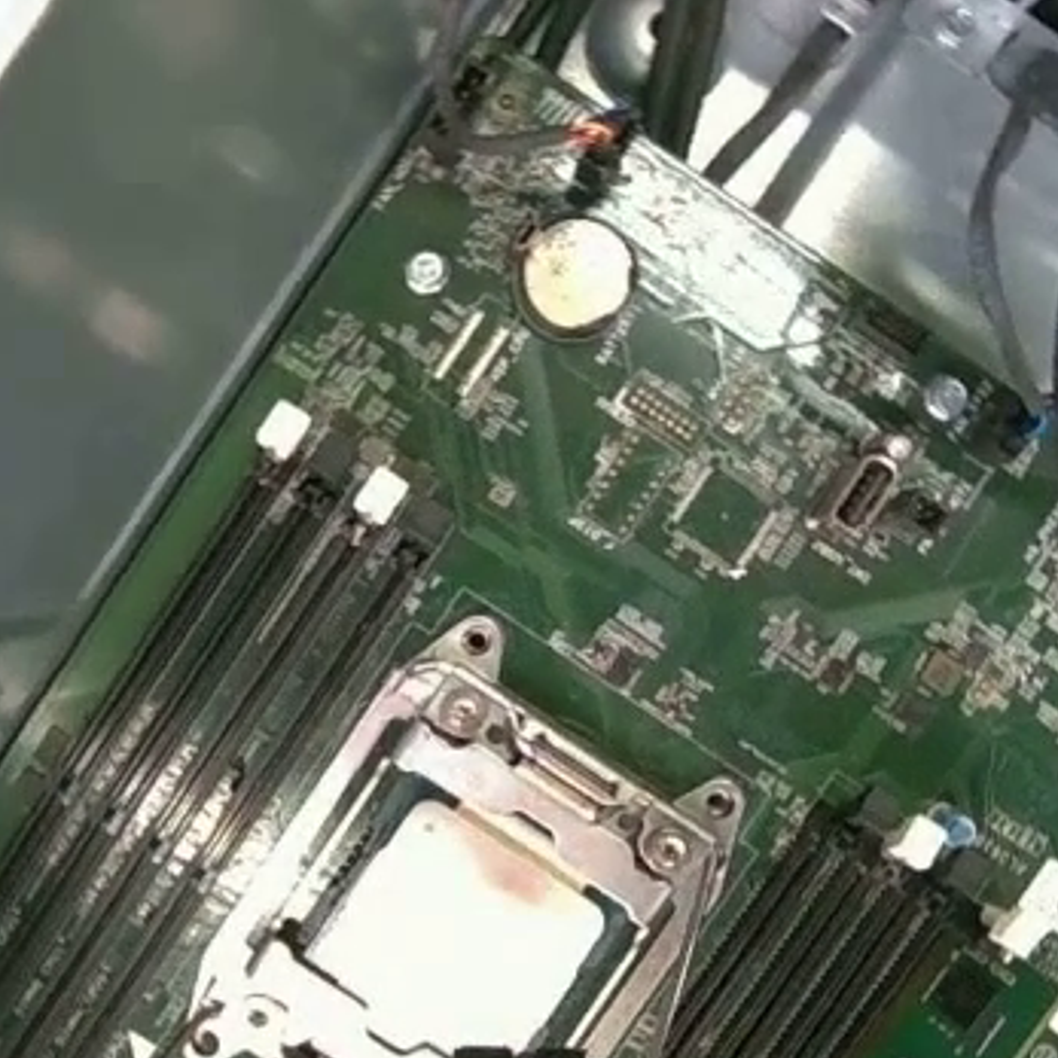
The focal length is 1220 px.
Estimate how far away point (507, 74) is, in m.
0.23
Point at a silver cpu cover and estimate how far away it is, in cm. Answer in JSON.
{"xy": [471, 882], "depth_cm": 22.4}
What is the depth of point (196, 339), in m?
0.19
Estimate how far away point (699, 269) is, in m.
0.23
